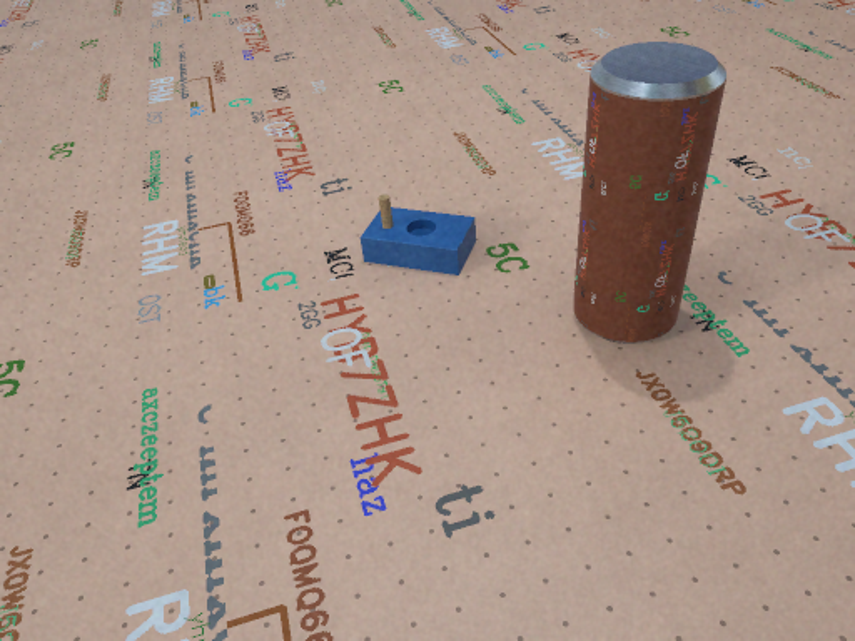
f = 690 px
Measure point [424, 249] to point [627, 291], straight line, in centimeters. About 12.4 cm.
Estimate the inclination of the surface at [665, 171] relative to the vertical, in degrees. About 0°.
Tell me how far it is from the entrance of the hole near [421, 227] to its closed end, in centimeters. About 0.6 cm.
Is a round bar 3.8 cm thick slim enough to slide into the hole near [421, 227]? Nope.
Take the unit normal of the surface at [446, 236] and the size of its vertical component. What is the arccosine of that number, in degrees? About 0°.
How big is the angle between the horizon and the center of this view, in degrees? About 40°.
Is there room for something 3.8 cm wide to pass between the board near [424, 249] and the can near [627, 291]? Yep.
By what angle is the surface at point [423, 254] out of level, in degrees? About 88°.
